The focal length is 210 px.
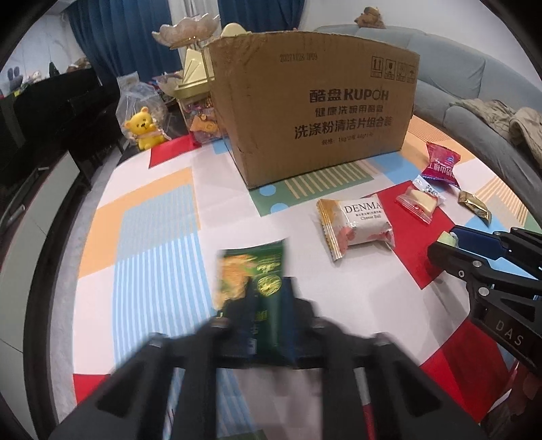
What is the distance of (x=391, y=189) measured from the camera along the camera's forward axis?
0.195 m

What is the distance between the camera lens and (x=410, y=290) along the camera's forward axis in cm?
12.5

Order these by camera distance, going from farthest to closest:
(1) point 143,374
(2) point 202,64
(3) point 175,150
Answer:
(3) point 175,150 > (2) point 202,64 > (1) point 143,374

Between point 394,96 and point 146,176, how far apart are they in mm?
351

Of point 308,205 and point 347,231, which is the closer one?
point 347,231

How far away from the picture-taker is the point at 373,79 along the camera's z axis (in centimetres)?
14.7

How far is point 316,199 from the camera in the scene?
0.195 m

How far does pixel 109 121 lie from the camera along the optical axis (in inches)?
49.11

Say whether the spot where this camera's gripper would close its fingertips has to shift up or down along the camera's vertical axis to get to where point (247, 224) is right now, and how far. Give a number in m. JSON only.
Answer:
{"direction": "up", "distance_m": 0.040}

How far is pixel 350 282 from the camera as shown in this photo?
0.454 feet

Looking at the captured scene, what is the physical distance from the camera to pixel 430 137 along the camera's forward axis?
11.12 inches

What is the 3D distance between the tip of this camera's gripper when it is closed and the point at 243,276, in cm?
1.9

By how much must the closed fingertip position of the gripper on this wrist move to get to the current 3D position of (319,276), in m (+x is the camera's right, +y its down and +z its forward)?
(0.037, -0.001, 0.014)

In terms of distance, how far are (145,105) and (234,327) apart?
1.578ft

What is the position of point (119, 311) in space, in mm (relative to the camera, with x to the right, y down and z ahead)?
(-130, 72, 137)

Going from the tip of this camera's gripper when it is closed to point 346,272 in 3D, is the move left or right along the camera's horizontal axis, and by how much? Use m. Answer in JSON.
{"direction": "right", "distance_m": 0.058}

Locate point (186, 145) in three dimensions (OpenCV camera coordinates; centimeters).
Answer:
(-14.0, -14.4, 31.4)

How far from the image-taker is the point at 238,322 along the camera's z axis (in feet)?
0.271

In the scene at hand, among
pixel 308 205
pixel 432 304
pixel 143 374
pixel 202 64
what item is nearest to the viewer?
pixel 143 374

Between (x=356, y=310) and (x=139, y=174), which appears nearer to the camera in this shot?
(x=356, y=310)

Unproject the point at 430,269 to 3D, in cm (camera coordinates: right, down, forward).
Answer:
(13.3, 3.3, 13.1)

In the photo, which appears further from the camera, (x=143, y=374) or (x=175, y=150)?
(x=175, y=150)

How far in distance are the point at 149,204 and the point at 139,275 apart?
0.327 ft

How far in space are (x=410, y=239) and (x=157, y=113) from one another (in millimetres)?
587

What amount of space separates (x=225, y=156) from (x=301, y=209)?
0.479ft

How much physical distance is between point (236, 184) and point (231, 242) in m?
0.079

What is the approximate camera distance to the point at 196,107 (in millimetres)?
261
